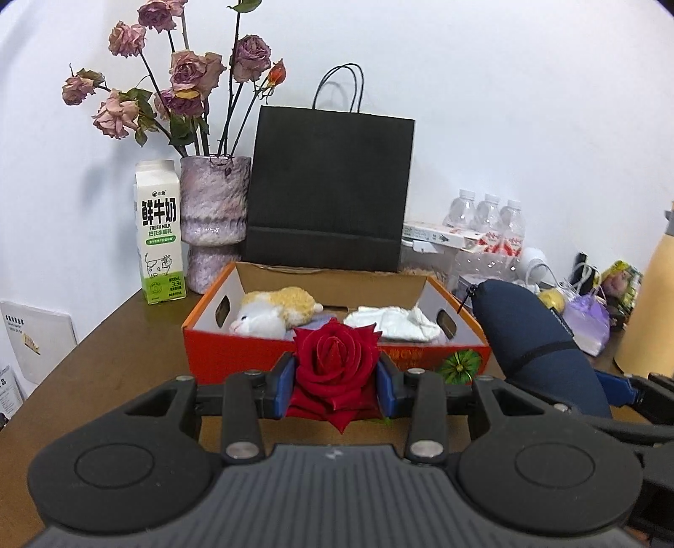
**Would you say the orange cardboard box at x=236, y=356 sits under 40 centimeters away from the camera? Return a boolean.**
true

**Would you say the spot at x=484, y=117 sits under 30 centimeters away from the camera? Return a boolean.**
false

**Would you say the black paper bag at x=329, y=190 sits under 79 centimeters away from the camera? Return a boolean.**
true

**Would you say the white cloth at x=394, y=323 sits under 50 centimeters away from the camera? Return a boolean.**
true

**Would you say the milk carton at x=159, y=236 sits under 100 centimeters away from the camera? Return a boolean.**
true

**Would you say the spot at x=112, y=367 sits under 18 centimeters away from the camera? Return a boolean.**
false

